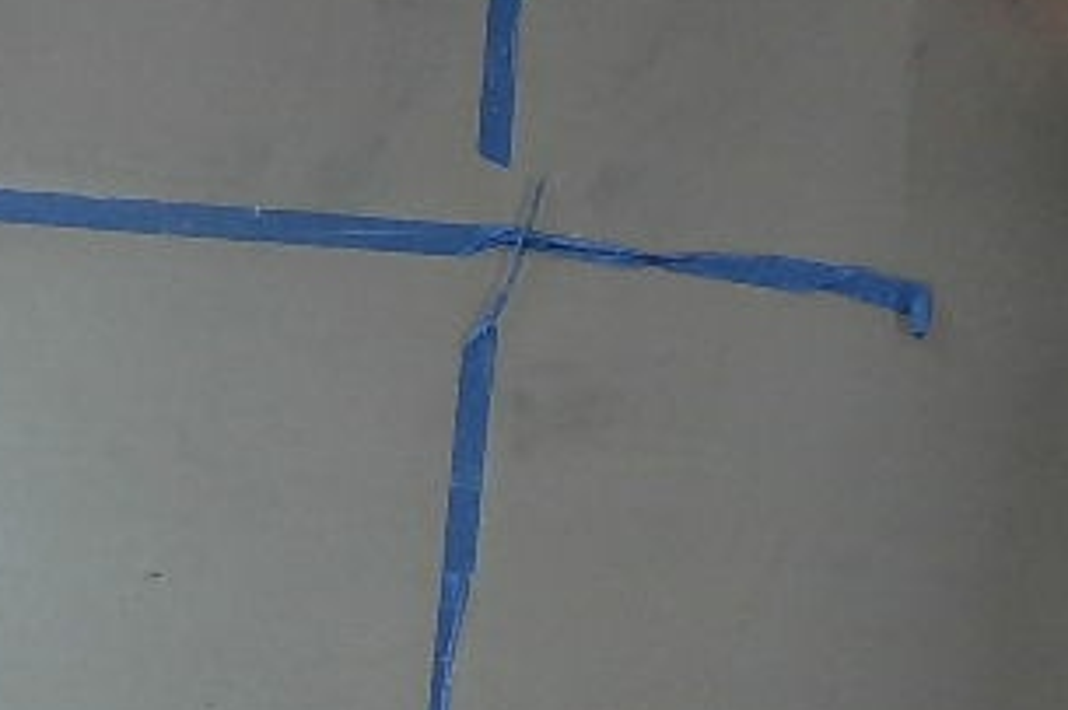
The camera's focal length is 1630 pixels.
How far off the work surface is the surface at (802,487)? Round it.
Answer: 0.00 m
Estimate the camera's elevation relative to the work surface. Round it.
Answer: 0.49 m
